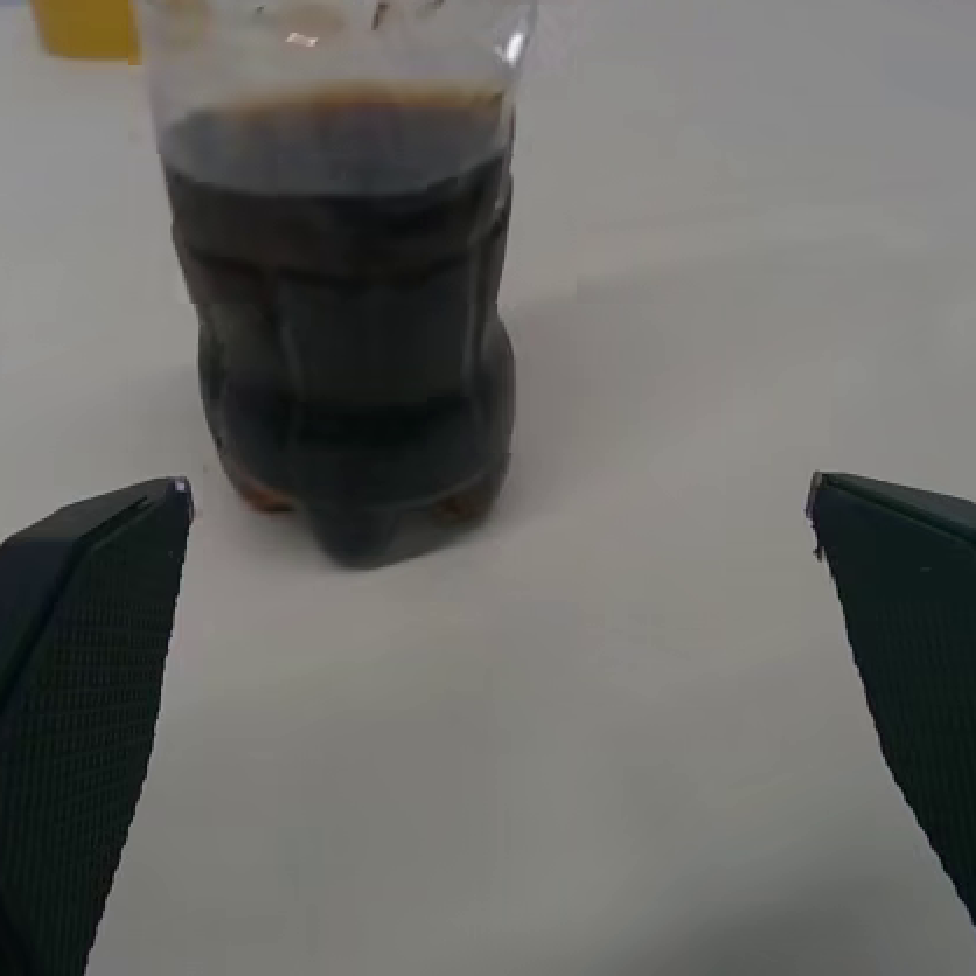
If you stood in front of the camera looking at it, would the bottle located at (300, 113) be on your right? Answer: Yes
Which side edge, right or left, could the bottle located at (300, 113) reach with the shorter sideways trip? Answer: Left
